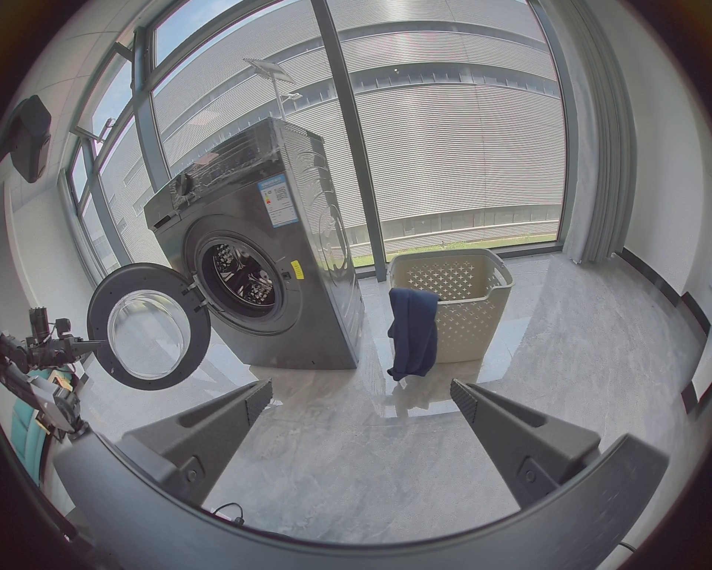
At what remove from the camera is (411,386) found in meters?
0.622

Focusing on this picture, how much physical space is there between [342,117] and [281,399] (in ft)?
4.393

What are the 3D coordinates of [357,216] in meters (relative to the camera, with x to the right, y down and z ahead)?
(0.006, -0.400, 1.097)

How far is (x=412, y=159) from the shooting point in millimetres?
946

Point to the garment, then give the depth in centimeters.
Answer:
(414, 331), 50.2 centimeters

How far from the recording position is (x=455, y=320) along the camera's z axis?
1.716 feet

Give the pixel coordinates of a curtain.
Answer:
[600,148]

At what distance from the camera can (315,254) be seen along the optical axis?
0.460 metres

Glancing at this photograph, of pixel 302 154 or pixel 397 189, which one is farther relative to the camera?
pixel 397 189

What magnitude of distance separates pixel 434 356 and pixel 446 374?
0.492 ft

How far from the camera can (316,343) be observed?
0.645 metres

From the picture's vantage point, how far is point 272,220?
41.1cm

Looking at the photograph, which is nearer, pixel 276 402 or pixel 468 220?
pixel 276 402

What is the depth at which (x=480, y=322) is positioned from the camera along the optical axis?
518 mm

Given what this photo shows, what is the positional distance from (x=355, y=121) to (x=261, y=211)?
74.7cm

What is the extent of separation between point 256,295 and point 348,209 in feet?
2.301

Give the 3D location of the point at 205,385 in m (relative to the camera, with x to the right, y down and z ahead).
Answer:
(-0.787, 0.530, 0.769)

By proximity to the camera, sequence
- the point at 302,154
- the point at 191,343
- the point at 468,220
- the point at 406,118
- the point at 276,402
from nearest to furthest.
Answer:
the point at 302,154, the point at 191,343, the point at 276,402, the point at 406,118, the point at 468,220

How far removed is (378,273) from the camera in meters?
1.199
